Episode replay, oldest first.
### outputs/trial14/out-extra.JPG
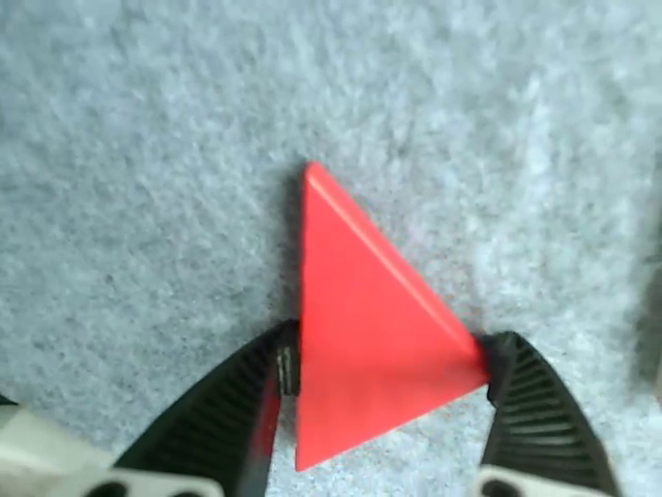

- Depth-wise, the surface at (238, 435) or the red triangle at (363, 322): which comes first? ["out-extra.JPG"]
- Of the surface at (238, 435) and the red triangle at (363, 322), the shallower in depth is the surface at (238, 435).
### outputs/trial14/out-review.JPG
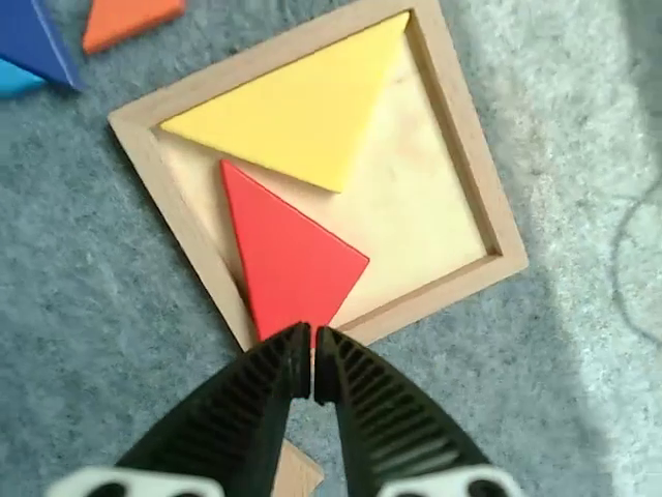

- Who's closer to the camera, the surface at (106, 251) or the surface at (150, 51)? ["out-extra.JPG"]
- Out of the surface at (106, 251) and the surface at (150, 51), closest to the camera is the surface at (150, 51).
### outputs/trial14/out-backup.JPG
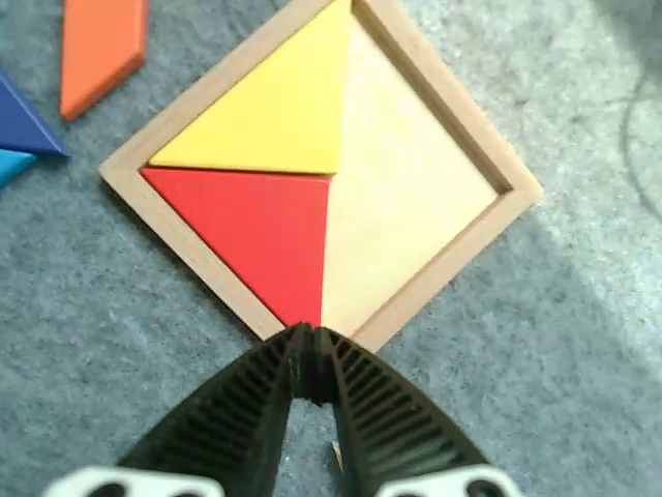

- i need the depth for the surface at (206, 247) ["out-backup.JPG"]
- Measured from the camera, the surface at (206, 247) is 17.0 cm away.
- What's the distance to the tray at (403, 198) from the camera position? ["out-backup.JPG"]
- Relative to the camera, the tray at (403, 198) sits at a depth of 18.7 cm.
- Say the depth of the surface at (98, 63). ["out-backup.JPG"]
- The surface at (98, 63) sits 16.0 cm from the camera.
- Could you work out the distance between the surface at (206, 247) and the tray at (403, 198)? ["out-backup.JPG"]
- The distance from the surface at (206, 247) to the tray at (403, 198) is 7.9 cm.
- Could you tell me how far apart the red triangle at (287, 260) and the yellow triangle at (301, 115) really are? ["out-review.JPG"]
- The distance of the red triangle at (287, 260) from the yellow triangle at (301, 115) is about 5.3 cm.
